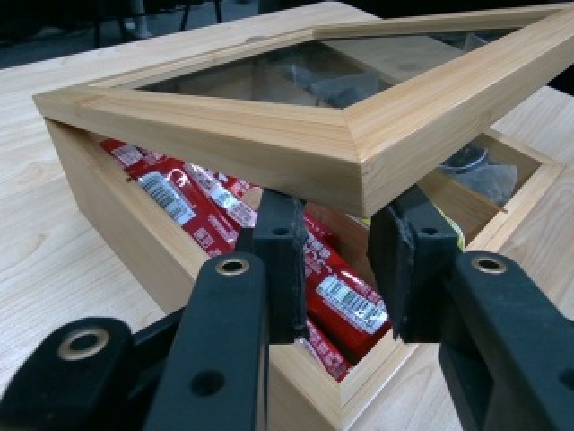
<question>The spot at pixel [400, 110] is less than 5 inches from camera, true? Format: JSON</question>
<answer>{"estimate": true}</answer>
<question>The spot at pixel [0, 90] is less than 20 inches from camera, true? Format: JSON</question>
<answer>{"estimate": true}</answer>
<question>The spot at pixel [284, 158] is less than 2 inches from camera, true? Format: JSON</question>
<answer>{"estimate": false}</answer>
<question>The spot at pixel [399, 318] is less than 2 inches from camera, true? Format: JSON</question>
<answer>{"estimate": false}</answer>
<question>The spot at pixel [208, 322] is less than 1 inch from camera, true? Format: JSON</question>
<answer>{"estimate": false}</answer>
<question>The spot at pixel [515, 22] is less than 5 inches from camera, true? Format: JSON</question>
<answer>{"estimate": false}</answer>
